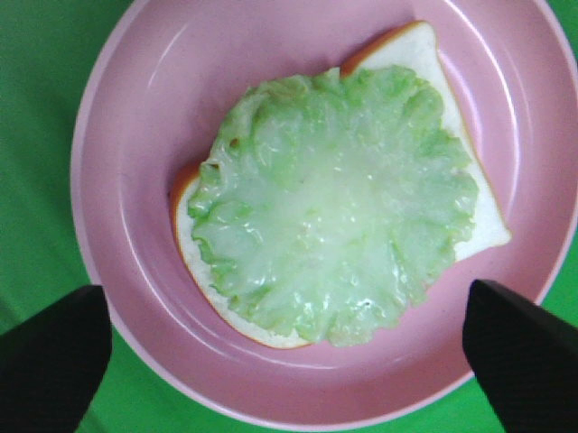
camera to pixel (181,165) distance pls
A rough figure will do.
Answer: Along the camera's viewing axis, pixel (181,165) is 7 inches out.
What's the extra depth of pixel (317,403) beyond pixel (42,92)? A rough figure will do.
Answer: Subtracting the depth of pixel (42,92) from that of pixel (317,403) gives 1 inch.
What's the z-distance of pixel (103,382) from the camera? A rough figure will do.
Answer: Pixel (103,382) appears at a camera distance of 8 inches.
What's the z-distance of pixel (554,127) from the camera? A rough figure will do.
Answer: The depth of pixel (554,127) is 8 inches.
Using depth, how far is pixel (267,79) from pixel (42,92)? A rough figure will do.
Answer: The direct distance between pixel (267,79) and pixel (42,92) works out to 3 inches.
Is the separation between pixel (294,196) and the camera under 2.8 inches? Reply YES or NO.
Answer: NO
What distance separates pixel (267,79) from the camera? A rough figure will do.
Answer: Along the camera's viewing axis, pixel (267,79) is 7 inches out.
